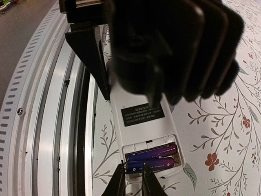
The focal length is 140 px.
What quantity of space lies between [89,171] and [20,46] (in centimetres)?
26.3

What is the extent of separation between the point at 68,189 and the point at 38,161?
0.045m

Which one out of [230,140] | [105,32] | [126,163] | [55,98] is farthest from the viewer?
[105,32]

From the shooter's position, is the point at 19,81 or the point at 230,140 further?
the point at 19,81

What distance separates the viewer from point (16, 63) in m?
0.181

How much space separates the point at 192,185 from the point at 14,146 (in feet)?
0.671

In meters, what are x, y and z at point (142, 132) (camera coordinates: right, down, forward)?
(0.010, 0.031, 0.117)

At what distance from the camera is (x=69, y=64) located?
0.176 metres

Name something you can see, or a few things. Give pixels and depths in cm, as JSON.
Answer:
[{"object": "inner battery", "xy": [151, 153], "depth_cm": 11.1}, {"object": "outer battery", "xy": [157, 165], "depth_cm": 10.3}]

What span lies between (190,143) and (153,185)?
0.080 metres

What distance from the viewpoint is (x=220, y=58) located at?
0.025 meters

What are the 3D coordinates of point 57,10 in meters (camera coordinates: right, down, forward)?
(-0.175, -0.206, 0.256)

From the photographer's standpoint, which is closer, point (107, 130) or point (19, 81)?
point (107, 130)

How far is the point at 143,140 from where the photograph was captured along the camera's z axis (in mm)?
114

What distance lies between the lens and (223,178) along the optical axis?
4.21 inches

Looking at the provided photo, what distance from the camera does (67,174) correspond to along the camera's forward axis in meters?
0.114

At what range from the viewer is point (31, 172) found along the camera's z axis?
110mm

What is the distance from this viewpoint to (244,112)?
0.459ft
